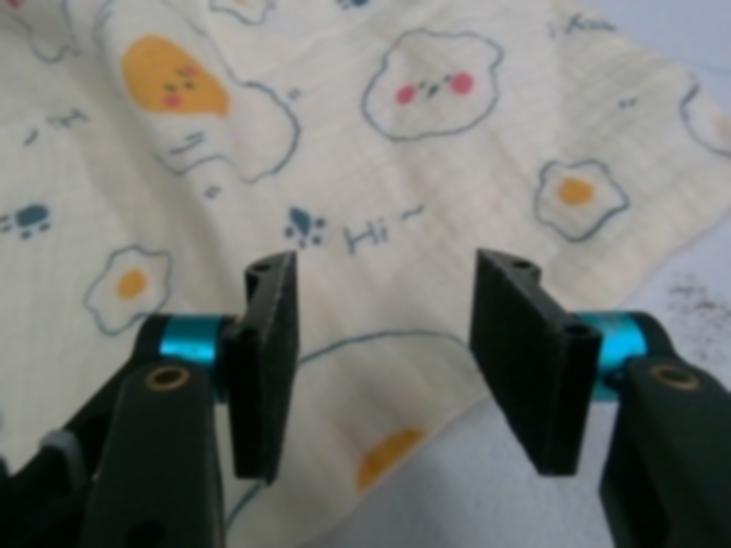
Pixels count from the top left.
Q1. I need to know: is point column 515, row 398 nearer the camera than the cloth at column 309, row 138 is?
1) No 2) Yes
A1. 2

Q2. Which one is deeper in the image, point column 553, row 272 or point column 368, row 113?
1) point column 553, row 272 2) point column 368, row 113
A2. 2

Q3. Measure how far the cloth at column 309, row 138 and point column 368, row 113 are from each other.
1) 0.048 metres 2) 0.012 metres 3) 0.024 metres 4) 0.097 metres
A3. 3

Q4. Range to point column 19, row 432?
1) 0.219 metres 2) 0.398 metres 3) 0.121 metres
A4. 3

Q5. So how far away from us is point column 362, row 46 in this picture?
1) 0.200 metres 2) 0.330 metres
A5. 1

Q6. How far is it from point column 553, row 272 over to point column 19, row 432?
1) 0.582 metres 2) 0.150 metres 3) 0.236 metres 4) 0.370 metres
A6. 2

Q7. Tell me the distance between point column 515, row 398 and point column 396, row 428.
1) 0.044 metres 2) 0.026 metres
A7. 1

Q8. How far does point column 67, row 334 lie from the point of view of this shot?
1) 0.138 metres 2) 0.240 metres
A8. 1

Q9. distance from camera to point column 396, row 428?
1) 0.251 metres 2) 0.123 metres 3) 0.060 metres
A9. 2

